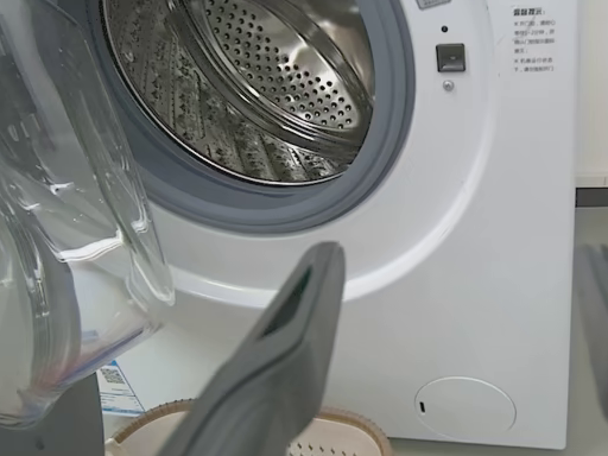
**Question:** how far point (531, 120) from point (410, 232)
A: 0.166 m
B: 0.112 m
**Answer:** A: 0.166 m

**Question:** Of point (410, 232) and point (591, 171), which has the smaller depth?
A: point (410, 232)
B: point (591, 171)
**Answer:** A: point (410, 232)

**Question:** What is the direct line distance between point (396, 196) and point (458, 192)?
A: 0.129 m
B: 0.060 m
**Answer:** B: 0.060 m

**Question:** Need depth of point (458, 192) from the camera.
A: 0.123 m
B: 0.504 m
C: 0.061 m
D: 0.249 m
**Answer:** B: 0.504 m

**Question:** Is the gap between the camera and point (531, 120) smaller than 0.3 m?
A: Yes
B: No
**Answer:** B: No

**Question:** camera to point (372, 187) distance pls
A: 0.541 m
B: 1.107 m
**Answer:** A: 0.541 m

